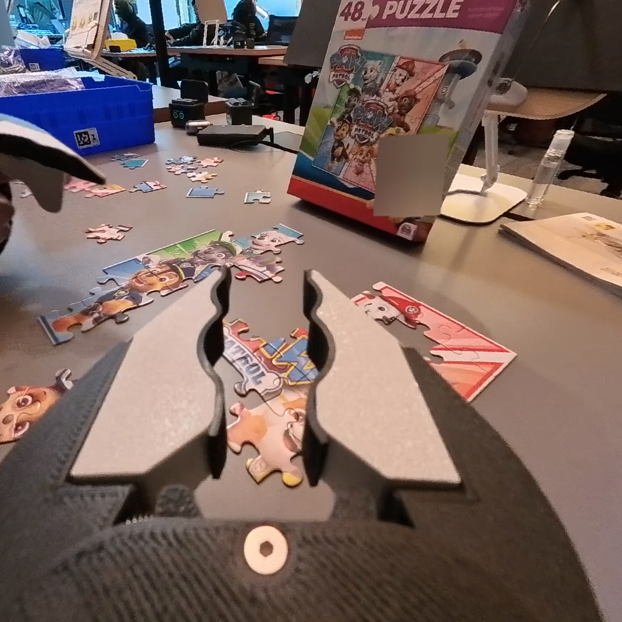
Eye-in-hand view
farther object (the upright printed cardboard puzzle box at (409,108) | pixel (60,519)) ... The upright printed cardboard puzzle box at (409,108)
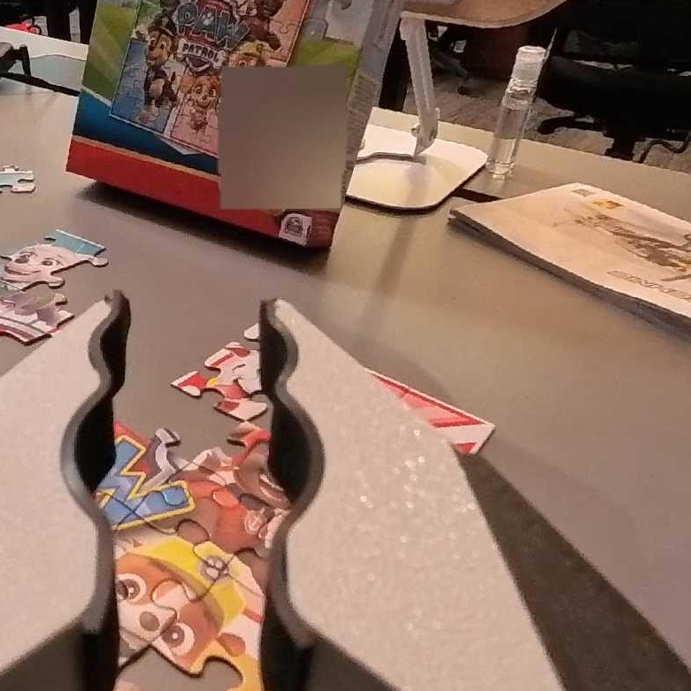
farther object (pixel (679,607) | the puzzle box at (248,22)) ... The puzzle box at (248,22)
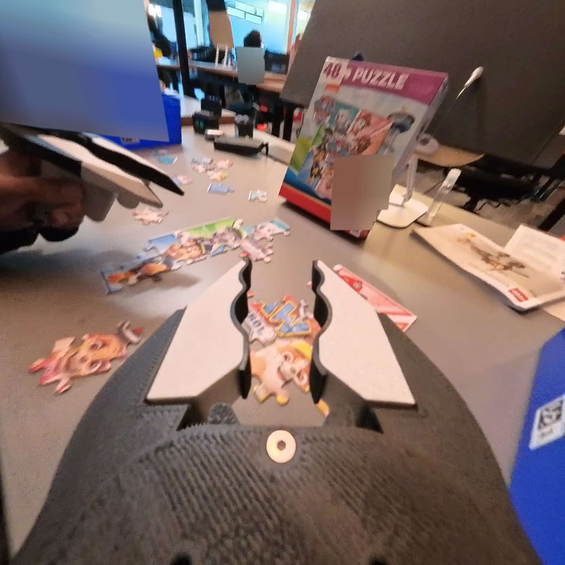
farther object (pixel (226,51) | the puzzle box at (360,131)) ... Pixel (226,51)
